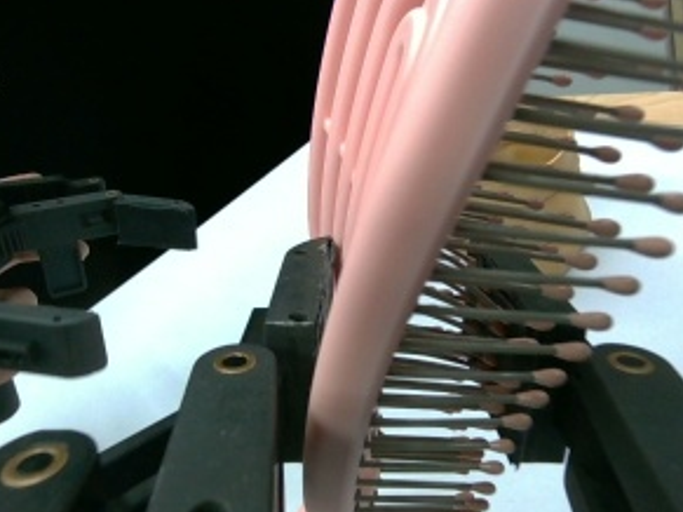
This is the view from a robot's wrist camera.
the spot at pixel (88, 137) to the spot at pixel (55, 198) depth separation: 0.851 m
the spot at pixel (259, 264)/the spot at pixel (15, 92) farther from lens: the spot at pixel (15, 92)
measured depth of the spot at pixel (90, 353): 0.171 m
the spot at pixel (271, 358) observed depth: 0.072 m
the spot at pixel (12, 344) z distance from camera: 0.168 m
point-to-point distance the spot at pixel (90, 353)–the spot at pixel (15, 92): 1.048 m
dist the spot at pixel (271, 358) to the spot at pixel (12, 344): 0.137 m
direct distance the spot at pixel (55, 198)–the spot at pixel (88, 137): 0.968 m
